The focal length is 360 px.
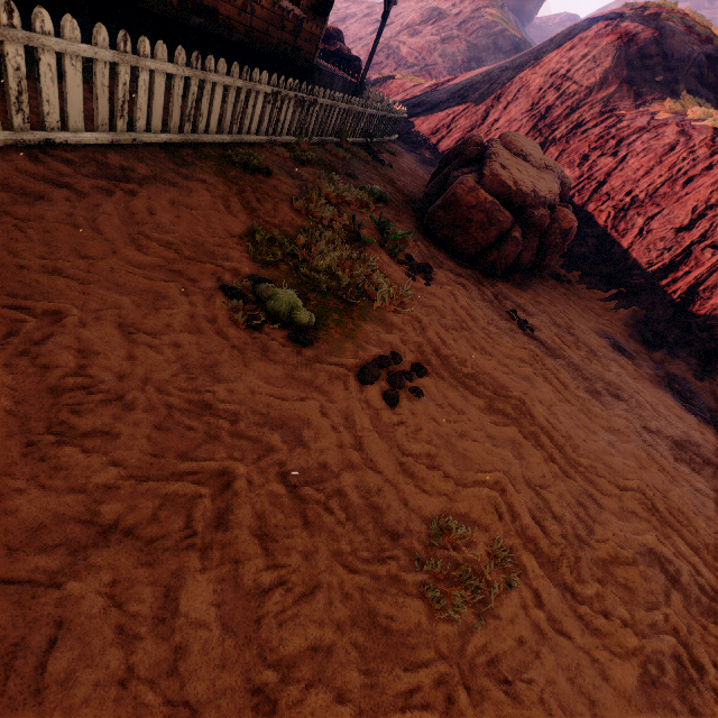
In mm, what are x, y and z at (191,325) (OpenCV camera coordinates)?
(-1171, -231, 2506)

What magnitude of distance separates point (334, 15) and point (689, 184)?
73674 millimetres

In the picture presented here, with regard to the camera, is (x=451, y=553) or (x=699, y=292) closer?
(x=451, y=553)

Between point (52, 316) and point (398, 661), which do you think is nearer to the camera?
point (398, 661)

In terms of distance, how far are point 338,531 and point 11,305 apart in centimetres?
223

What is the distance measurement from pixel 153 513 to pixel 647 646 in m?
2.98

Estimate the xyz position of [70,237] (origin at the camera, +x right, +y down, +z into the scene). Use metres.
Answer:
(-2.14, -0.90, 2.66)

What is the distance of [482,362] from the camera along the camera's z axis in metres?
4.00

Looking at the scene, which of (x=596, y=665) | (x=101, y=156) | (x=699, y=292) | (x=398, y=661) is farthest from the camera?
(x=699, y=292)

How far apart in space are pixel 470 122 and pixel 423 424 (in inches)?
631

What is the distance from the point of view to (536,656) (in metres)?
1.89

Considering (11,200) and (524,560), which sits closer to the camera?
(524,560)

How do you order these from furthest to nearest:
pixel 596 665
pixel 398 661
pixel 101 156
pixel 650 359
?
1. pixel 650 359
2. pixel 101 156
3. pixel 596 665
4. pixel 398 661

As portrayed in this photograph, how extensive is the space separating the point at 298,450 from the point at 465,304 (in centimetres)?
361

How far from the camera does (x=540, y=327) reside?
226 inches

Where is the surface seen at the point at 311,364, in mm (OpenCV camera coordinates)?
(-362, 38, 2727)

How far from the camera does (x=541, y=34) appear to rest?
70.0 m

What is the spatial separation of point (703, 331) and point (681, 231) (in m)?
2.60

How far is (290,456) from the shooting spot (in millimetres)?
2111

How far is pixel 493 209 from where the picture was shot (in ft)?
19.2

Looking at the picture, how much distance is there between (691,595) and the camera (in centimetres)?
275

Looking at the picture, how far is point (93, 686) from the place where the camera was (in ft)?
3.86

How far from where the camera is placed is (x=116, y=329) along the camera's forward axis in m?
2.22
